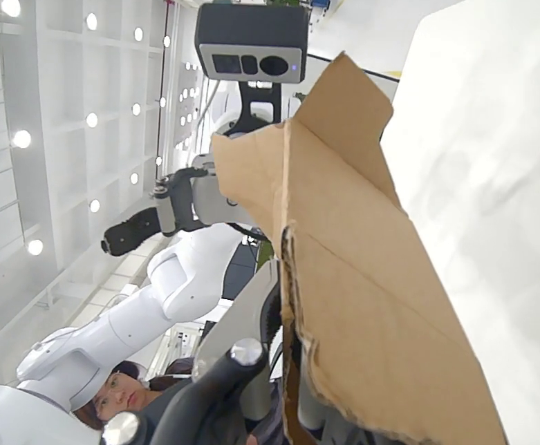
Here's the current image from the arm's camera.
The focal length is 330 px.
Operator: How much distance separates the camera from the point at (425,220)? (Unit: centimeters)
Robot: roughly 43.4 centimeters
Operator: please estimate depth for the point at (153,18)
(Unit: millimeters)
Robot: roughly 7010 millimeters
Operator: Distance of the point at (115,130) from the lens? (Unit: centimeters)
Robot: roughly 660.8 centimeters
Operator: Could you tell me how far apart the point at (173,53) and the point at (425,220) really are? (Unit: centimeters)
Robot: roughly 819.6 centimeters
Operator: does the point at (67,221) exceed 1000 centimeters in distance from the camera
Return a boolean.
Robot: false
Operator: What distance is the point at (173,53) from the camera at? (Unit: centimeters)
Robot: roughly 742.4 centimeters
